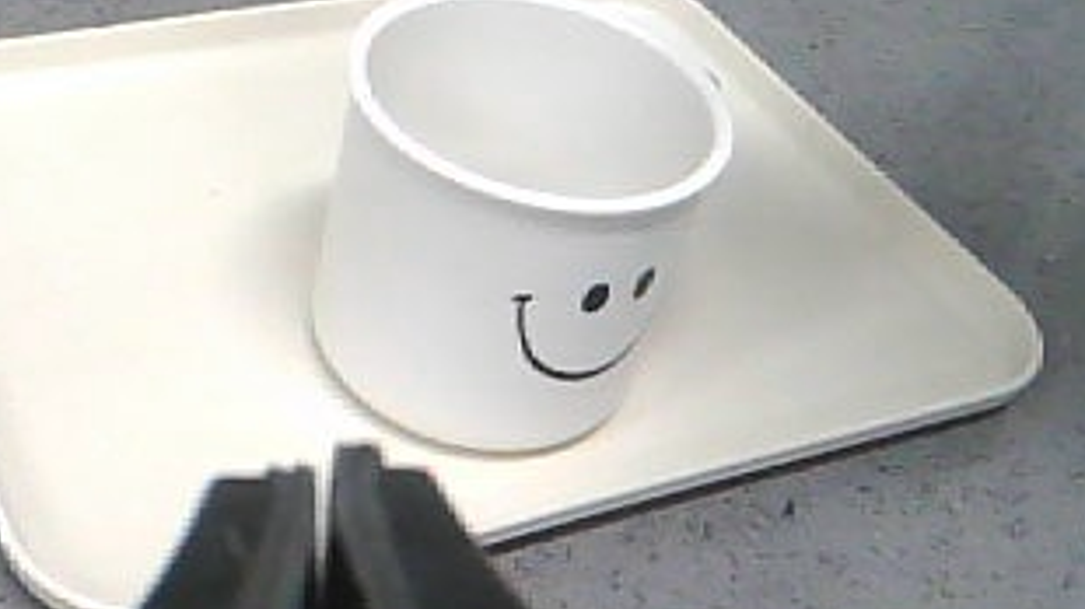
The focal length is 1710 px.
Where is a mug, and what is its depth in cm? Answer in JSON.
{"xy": [530, 148], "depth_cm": 46.0}
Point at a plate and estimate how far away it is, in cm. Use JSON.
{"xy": [92, 201], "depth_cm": 48.6}
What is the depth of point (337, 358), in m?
0.434
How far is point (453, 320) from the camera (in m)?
0.398
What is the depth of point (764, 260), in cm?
51.2
